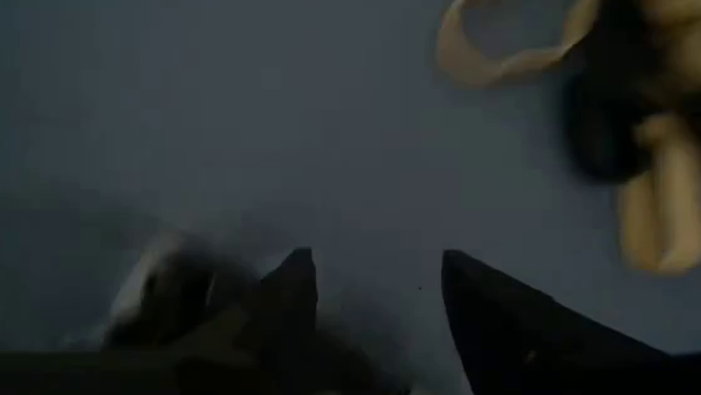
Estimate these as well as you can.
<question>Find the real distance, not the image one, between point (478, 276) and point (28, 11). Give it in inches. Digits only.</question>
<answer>9.3</answer>
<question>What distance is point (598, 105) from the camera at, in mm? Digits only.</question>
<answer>186</answer>
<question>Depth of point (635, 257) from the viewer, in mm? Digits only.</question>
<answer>202</answer>
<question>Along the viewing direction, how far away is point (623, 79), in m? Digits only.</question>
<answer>0.185</answer>
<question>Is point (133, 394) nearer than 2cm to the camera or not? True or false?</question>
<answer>false</answer>
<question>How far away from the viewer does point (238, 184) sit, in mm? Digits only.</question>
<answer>199</answer>
